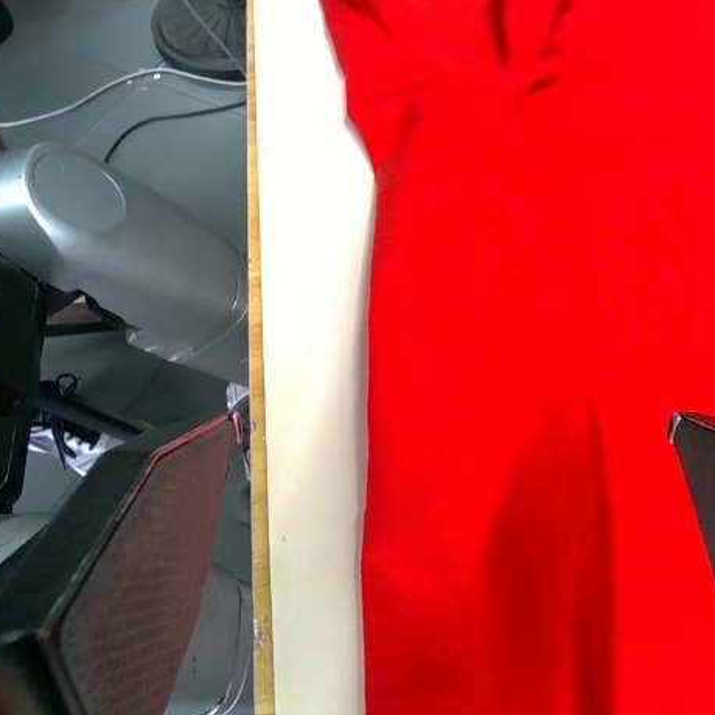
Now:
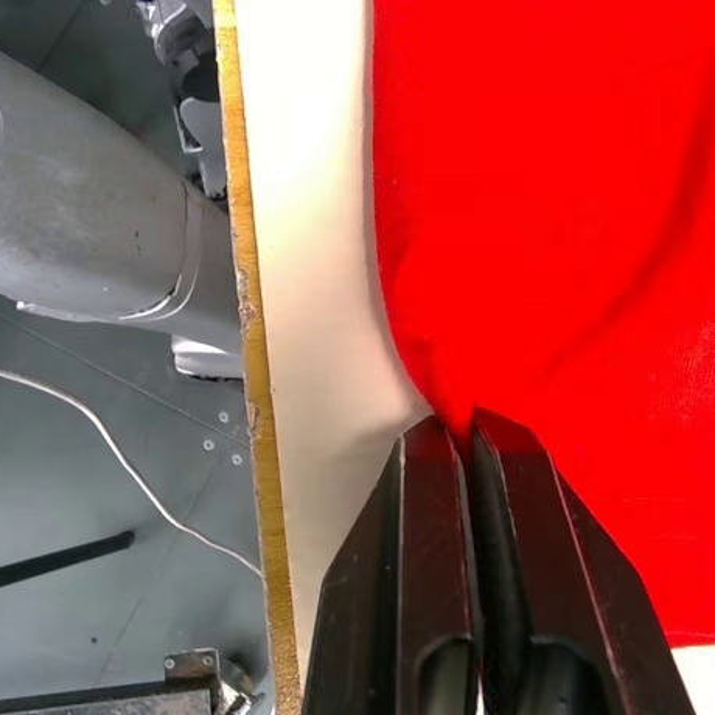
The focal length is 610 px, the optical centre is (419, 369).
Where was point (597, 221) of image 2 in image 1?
out of view
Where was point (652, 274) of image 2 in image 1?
out of view
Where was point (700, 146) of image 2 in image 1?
out of view
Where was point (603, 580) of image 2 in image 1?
on the gripper
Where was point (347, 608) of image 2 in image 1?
on the gripper
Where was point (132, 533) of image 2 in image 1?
out of view
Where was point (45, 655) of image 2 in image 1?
out of view
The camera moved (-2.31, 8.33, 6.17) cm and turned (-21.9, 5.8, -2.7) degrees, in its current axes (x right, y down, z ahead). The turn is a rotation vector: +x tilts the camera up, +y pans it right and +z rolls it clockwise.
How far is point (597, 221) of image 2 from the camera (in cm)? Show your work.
Same point in image 1: out of view, so can't triangulate
Estimated depth ~ 10.6 cm
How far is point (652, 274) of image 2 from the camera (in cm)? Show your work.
Same point in image 1: out of view, so can't triangulate
Estimated depth ~ 10.4 cm
